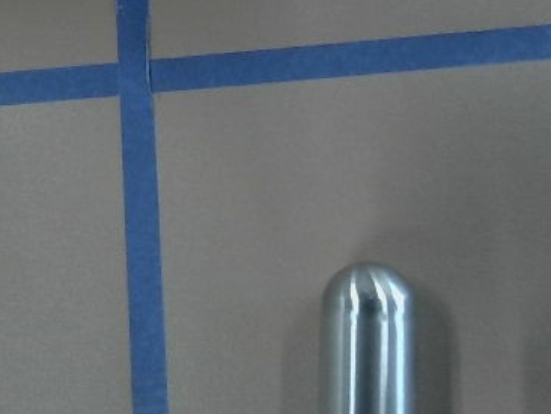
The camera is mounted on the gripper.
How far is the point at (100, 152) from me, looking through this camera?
20.2 centimeters.
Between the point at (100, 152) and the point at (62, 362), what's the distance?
5.9 centimeters.
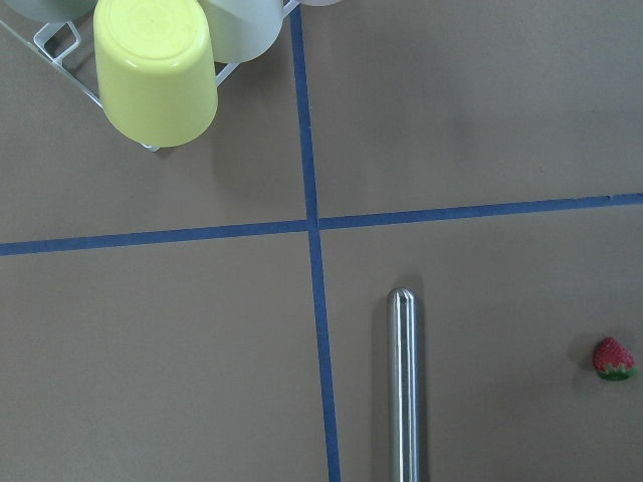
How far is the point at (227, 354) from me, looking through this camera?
39.1 centimeters.
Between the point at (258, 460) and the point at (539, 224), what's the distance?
31.4 centimeters.
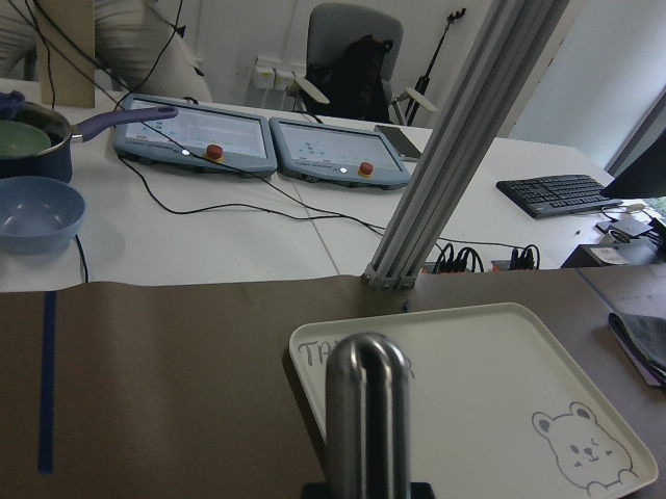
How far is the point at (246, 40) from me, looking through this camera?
231.6 centimeters.
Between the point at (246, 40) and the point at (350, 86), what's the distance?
73.6 centimeters.
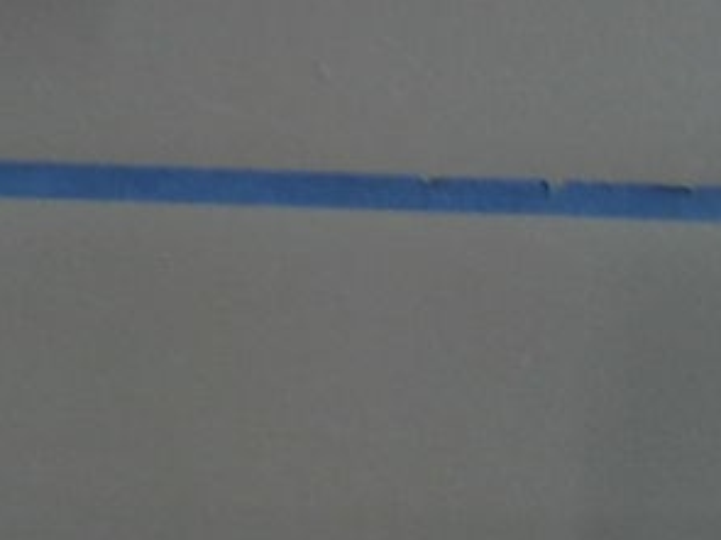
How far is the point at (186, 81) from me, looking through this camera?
29.6 centimeters.
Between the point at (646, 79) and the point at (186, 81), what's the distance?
11.9 centimeters.
